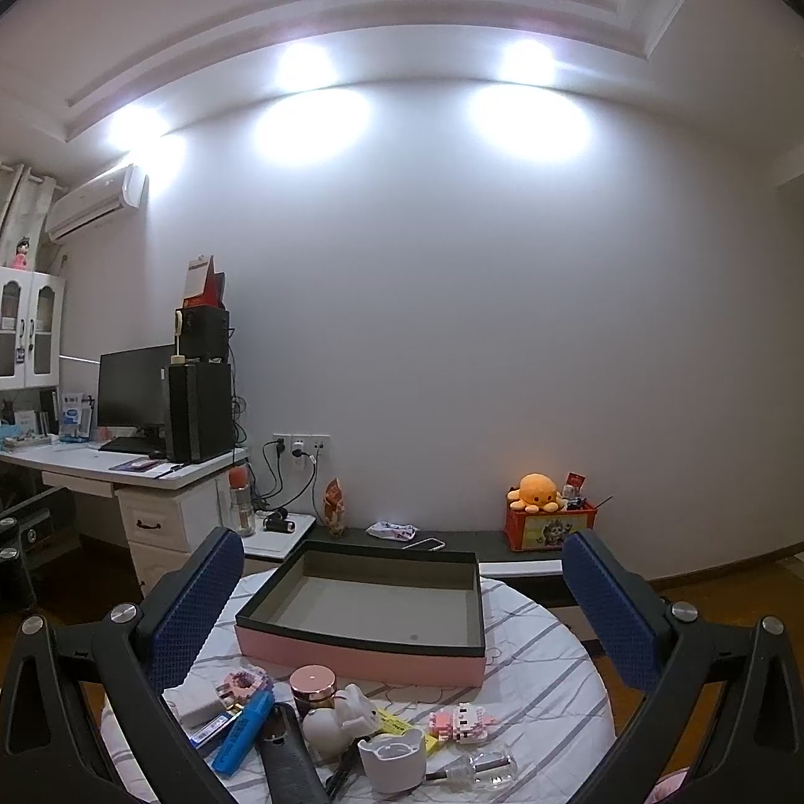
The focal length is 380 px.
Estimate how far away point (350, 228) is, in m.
1.431
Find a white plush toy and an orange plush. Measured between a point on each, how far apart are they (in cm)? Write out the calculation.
White plush toy: at (330, 732), depth ≈ 23.9 cm
Orange plush: at (536, 495), depth ≈ 129.3 cm
Gap across the image ≈ 54.6 cm
Depth gap = 129.3 − 23.9 = 105.4 cm
Straight-line distance = √(gap across the image² + depth gap²) = √(54.6² + 105.4²) = 118.7 cm
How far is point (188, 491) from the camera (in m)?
1.111
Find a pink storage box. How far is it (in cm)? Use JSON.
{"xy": [384, 615], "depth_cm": 47.5}
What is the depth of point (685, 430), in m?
1.404
